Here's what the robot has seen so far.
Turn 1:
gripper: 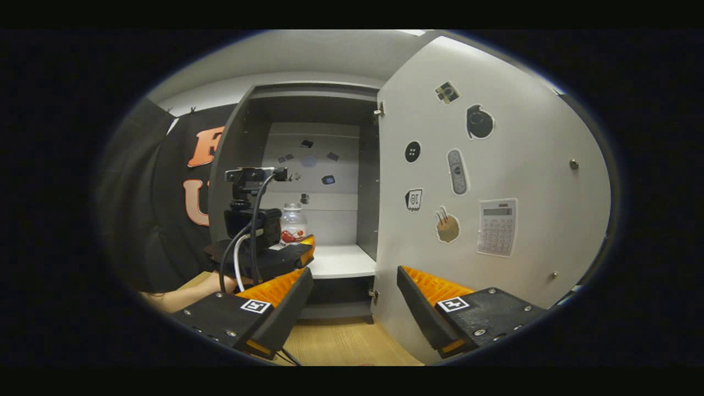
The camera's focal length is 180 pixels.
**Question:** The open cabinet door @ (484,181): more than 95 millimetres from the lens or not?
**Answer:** Yes

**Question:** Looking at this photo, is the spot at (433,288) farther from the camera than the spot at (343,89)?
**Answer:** No

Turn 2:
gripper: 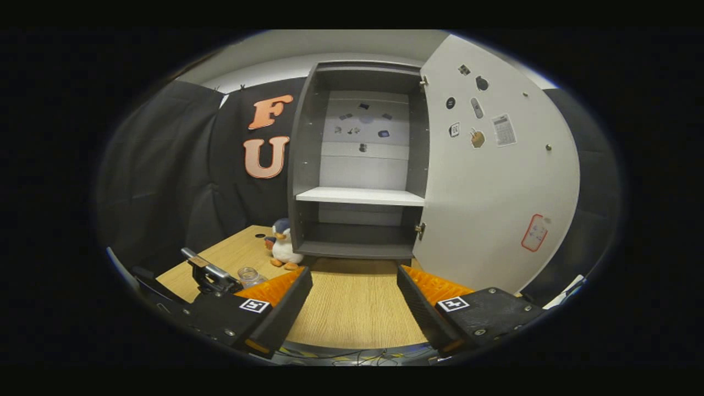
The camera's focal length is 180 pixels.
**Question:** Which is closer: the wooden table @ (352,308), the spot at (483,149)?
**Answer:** The spot at (483,149)

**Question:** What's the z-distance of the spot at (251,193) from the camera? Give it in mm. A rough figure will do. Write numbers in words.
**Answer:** Nine hundred eighty-eight millimetres

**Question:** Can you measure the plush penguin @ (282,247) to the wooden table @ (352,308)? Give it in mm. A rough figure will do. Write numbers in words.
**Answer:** Three hundred sixty millimetres

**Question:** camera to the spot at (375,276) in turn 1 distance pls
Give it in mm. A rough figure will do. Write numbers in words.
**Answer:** Four hundred four millimetres

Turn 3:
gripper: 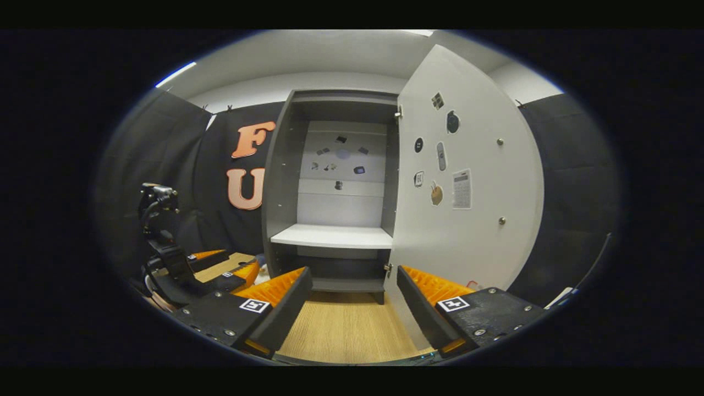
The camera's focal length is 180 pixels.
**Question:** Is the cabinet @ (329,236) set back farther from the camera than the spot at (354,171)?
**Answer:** No

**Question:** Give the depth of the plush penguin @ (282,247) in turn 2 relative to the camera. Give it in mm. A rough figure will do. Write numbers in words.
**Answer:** Six hundred millimetres

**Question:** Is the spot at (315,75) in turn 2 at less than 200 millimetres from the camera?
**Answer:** No

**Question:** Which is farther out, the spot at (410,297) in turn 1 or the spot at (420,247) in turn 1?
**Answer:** The spot at (420,247) in turn 1

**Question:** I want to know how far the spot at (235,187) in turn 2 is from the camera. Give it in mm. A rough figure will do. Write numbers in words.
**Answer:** Nine hundred eighty-one millimetres

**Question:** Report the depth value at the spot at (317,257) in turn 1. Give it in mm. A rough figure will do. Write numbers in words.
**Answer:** Five hundred six millimetres

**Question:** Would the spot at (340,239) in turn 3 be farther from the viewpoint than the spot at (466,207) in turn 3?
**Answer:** Yes

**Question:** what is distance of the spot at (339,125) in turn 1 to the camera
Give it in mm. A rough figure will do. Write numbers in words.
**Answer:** Seven hundred two millimetres

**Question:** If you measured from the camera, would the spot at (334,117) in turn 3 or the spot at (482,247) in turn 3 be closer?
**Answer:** The spot at (482,247) in turn 3

